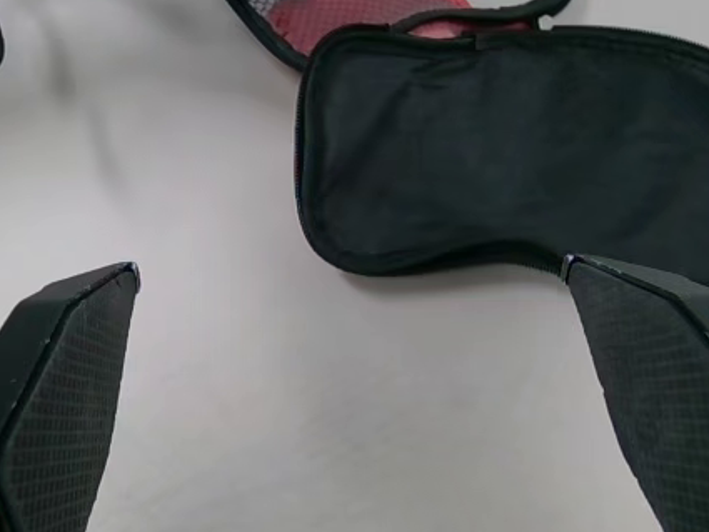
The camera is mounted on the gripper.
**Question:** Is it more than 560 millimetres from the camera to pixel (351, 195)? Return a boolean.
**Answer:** False

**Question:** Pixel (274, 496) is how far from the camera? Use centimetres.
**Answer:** 23.7 centimetres

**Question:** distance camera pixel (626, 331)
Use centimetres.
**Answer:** 9.2 centimetres

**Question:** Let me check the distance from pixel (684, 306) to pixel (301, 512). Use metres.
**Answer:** 0.185 metres

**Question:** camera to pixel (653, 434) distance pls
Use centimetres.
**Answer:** 8.6 centimetres

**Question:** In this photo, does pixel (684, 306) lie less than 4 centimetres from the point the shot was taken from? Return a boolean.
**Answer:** False

